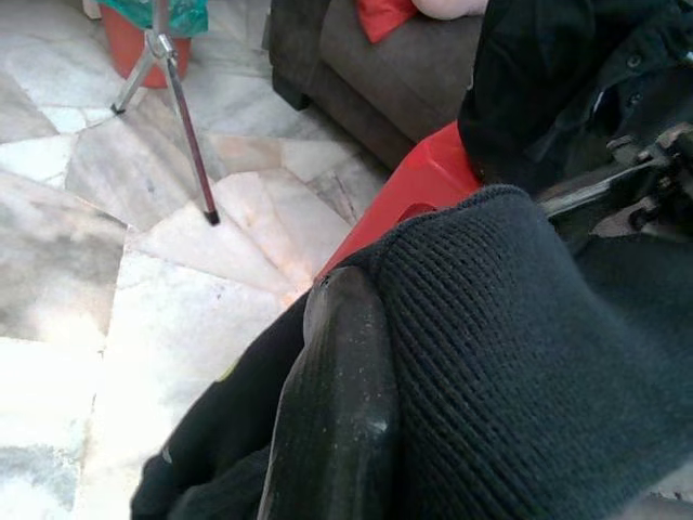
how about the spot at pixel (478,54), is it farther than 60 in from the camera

no

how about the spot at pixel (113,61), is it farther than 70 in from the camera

no

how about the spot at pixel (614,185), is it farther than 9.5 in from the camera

no

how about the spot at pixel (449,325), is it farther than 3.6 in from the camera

no

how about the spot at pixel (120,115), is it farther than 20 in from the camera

yes

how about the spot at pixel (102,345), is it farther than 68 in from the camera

no

